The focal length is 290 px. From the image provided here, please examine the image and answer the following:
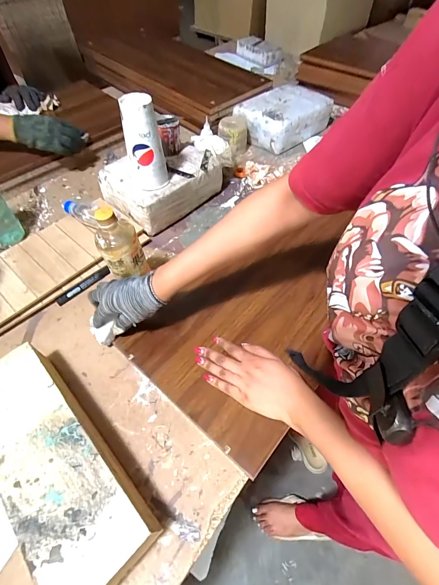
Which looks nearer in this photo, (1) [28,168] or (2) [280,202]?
(2) [280,202]

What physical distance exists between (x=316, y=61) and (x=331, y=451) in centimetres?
135.3

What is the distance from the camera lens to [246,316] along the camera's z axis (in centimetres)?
55.1

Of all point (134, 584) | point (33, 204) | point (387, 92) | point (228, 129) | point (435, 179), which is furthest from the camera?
point (228, 129)

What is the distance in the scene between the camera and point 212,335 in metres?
0.530

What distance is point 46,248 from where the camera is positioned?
65.6cm

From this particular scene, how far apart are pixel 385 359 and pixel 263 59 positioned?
1583mm

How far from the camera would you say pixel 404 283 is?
200mm

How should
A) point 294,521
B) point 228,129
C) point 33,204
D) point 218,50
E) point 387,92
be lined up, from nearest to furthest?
point 387,92, point 33,204, point 228,129, point 294,521, point 218,50

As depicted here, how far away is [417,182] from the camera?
0.207 meters

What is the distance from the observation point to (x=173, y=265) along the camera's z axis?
444 millimetres

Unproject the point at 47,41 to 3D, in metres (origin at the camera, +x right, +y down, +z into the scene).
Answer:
(-0.975, -1.420, 1.647)

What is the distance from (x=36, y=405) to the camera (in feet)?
1.326

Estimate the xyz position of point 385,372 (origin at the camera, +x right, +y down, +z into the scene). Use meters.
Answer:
(0.124, 0.059, 0.216)

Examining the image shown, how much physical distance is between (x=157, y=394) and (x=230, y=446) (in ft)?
0.481

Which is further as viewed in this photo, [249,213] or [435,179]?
[249,213]

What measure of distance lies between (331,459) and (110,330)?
0.390m

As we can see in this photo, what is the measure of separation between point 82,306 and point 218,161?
19.96 inches

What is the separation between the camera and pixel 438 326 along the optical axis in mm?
168

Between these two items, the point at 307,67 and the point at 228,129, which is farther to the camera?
the point at 307,67

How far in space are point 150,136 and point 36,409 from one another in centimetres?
52.4

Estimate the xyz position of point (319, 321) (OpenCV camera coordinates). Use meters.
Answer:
(0.180, 0.053, 0.526)

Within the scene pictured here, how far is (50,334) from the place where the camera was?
56.4 centimetres
